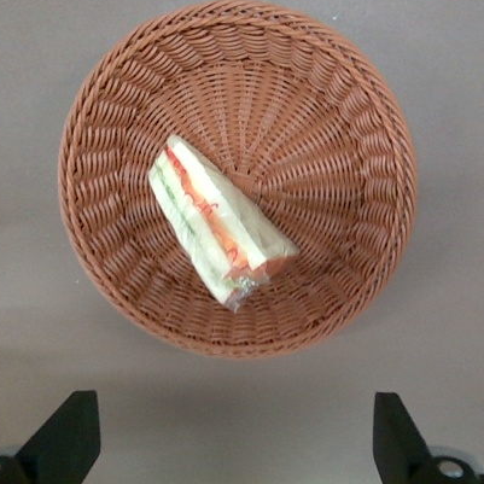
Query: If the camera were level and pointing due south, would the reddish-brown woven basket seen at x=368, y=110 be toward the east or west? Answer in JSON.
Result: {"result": "west"}
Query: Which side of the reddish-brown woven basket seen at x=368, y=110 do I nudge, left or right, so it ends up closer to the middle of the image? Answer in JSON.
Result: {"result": "right"}
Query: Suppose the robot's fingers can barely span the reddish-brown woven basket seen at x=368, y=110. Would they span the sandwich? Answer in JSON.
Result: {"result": "yes"}
